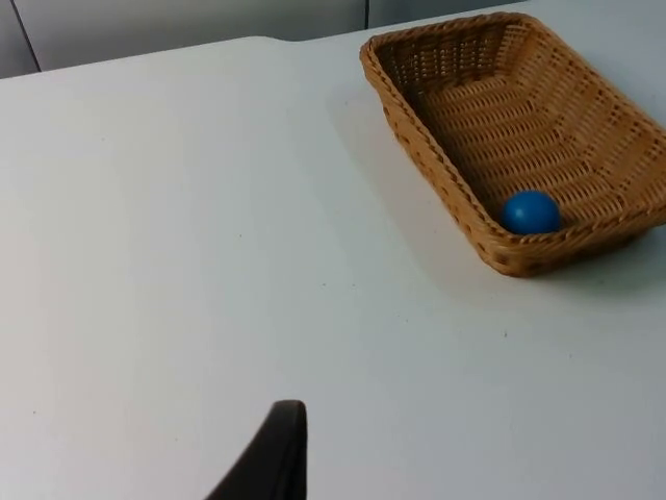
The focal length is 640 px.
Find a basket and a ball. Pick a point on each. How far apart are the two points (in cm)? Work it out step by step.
Basket: at (437, 172), depth ≈ 50.3 cm
Ball: at (531, 211), depth ≈ 49.4 cm
Gap across the image ≈ 7.7 cm
Depth gap = 50.3 − 49.4 = 0.9 cm
Distance = √(gap across the image² + depth gap²) = √(7.7² + 0.9²) = 7.8 cm
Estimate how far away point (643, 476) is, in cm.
39.3
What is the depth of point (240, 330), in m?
0.467
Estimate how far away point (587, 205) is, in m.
0.546
